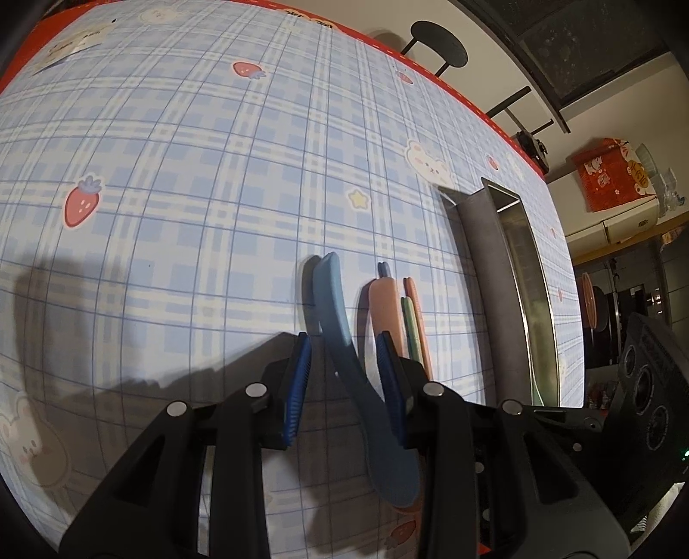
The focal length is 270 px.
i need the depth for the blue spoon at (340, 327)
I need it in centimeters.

12.7 centimetres from the camera.

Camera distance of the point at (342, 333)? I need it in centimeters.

About 12.7 centimetres from the camera.

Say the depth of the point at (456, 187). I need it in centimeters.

24.9 centimetres or so.

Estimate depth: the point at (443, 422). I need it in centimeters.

About 6.3 centimetres from the camera.

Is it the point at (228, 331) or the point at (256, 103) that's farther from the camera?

The point at (256, 103) is the farther one.

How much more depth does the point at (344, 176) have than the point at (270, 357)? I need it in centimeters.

About 5.3 centimetres further away.

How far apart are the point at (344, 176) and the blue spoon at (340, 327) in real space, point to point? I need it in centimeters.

Close to 10.4 centimetres.

